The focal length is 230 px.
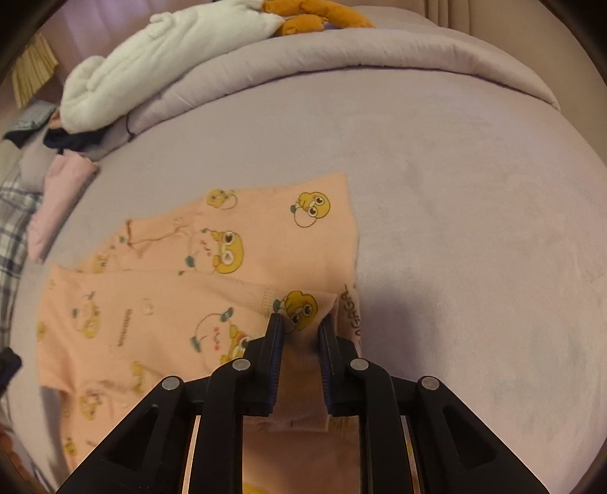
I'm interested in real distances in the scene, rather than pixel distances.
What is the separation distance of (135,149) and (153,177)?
19.0 cm

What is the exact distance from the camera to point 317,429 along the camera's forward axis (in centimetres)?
9.8

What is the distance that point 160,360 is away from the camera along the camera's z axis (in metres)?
0.130

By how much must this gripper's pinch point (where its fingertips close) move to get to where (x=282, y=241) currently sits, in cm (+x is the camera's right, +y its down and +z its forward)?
(-1.4, -4.9, 1.7)

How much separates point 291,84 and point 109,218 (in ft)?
1.142

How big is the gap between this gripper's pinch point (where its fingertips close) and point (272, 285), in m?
0.031

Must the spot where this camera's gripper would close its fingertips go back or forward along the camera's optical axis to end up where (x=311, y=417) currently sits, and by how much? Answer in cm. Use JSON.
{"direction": "back", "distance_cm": 2.9}

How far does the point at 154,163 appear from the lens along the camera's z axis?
275 mm

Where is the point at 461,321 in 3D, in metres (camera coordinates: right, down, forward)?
(0.095, 0.036, 0.114)

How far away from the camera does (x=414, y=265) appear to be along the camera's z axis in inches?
5.38

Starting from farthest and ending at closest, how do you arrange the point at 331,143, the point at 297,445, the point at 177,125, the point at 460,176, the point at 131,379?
1. the point at 177,125
2. the point at 331,143
3. the point at 460,176
4. the point at 131,379
5. the point at 297,445

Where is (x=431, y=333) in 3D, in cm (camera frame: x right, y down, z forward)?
(7.4, 4.1, 11.6)

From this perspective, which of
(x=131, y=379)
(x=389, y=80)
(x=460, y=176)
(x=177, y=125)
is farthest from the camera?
(x=177, y=125)

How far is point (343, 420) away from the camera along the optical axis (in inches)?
3.80

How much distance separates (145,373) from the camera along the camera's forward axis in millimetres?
124

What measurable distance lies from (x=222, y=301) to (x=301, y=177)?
119 mm

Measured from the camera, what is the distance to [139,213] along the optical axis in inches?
8.68

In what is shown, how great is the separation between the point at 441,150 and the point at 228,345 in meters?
0.244

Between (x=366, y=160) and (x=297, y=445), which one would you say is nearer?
(x=297, y=445)

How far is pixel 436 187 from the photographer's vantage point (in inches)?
6.36

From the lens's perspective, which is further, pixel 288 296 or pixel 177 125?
pixel 177 125

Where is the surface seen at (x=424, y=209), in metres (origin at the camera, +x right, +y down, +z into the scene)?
(0.090, -0.038, 0.154)

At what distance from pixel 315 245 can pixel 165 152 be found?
11.89 inches

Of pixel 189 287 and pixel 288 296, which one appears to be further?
pixel 189 287

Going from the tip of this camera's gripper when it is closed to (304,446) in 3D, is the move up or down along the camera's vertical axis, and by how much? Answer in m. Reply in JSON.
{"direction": "down", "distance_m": 0.062}

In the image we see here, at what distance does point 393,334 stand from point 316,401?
56mm

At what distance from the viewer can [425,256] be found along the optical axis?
5.43 inches
